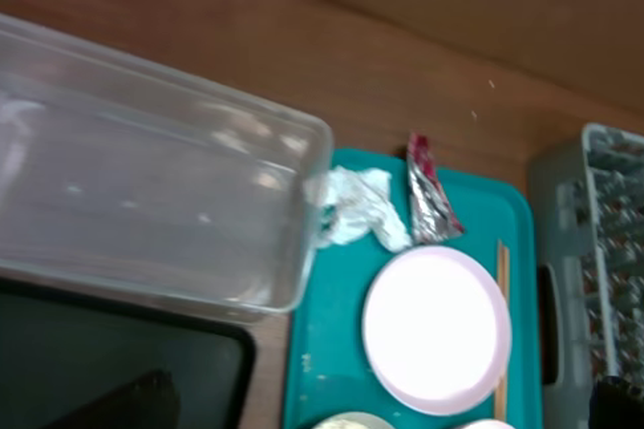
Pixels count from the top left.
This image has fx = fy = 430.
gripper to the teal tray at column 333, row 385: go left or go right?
left
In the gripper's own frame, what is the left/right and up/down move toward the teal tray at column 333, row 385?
left by 54 millimetres, down by 260 millimetres
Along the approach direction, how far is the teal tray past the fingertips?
265 millimetres
